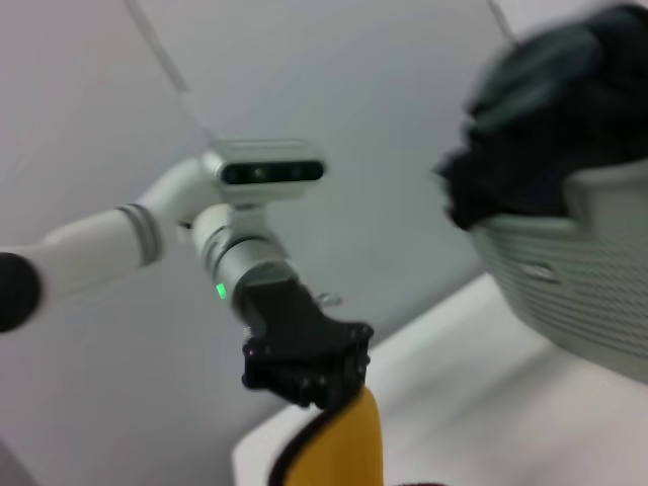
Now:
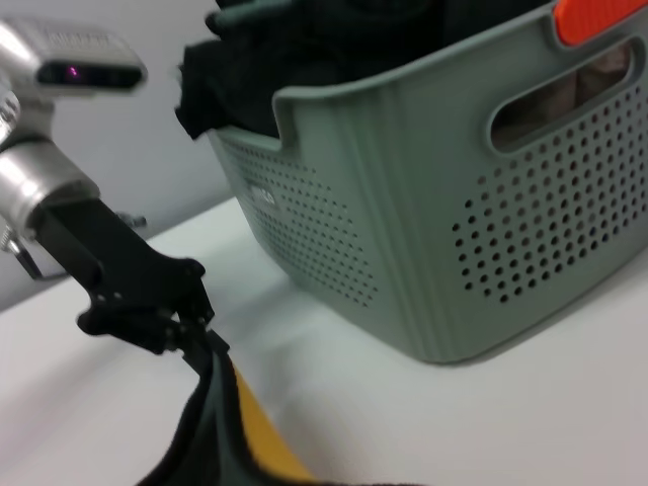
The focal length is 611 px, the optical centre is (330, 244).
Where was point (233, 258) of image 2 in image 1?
[495, 337]
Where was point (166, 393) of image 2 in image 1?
[472, 464]
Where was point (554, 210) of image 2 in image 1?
out of view
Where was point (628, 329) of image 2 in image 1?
out of view
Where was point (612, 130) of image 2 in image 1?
out of view
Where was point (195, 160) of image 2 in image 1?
[437, 251]
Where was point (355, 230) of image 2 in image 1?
out of view
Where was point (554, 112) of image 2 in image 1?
out of view
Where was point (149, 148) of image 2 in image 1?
[397, 246]
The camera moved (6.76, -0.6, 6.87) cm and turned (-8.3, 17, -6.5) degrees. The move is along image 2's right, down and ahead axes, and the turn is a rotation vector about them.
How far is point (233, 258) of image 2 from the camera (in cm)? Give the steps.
Same point in image 1: (495, 337)
Lens distortion: small
Corrected for the turn = (495, 337) rotated by (8.3, -17, 6.5) degrees = (303, 253)
Parallax in x = 303 - 233 = 70 px
Pixels from centre = 303 - 330 = -27 px
Depth = (focal length * move right - pixels from centre * move ahead) / parallax = (611 * 6.76 - (-27) * 6.87) / 70 = (4130.36 - (-185.49)) / 70 = 4315.85 / 70 = 61.7 cm
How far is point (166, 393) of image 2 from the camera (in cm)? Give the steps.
Same point in image 1: (472, 464)
Lens distortion: small
Corrected for the turn = (472, 464) rotated by (8.3, -17, 6.5) degrees = (267, 369)
Parallax in x = 267 - 166 = 101 px
Pixels from centre = 267 - 330 = -63 px
Depth = (focal length * move right - pixels from centre * move ahead) / parallax = (611 * 6.76 - (-63) * 6.87) / 101 = (4130.36 - (-432.81)) / 101 = 4563.17 / 101 = 45.2 cm
